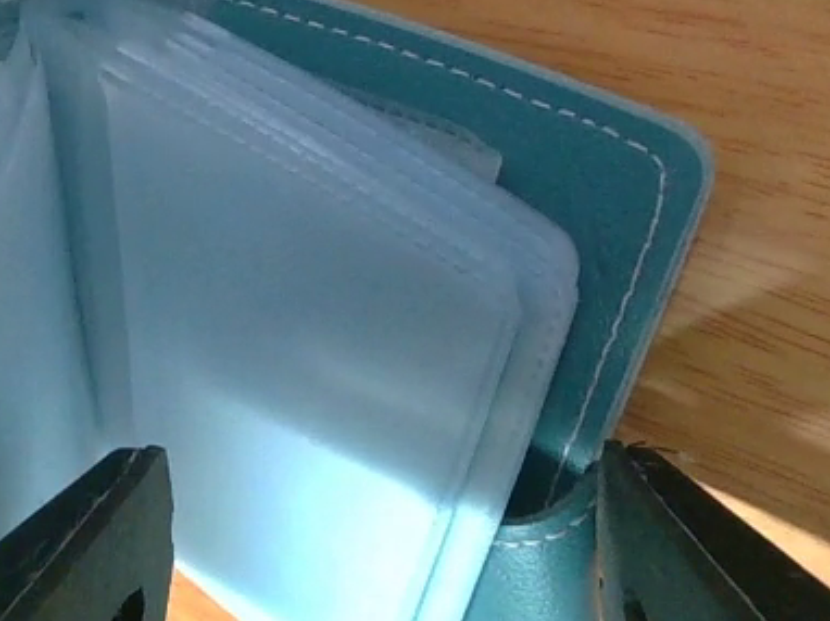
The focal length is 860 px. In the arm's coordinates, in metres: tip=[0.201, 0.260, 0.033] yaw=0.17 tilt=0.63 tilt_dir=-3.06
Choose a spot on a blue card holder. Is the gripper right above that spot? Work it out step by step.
Blue card holder: at (613, 172)
Spot straight below the gripper: (389, 486)
Offset right in the image: about 0.016 m
Offset up in the image: about 0.037 m
Image right, in the arm's axes = (cos(yaw), sin(yaw)) = (cos(0.17), sin(0.17)) = (0.986, 0.169)
Image up, in the arm's axes = (-sin(yaw), cos(yaw)) = (-0.169, 0.986)
Move = offset right * image right + offset up * image up = 0.016 * (0.986, 0.169) + 0.037 * (-0.169, 0.986) = (0.010, 0.039) m
Goal = tip + move = (0.201, 0.260) + (0.010, 0.039) = (0.211, 0.299) m
Distance to move = sqrt(0.010^2 + 0.039^2) = 0.040 m
Lined up (within 0.02 m)? 0.040 >= 0.02, so no
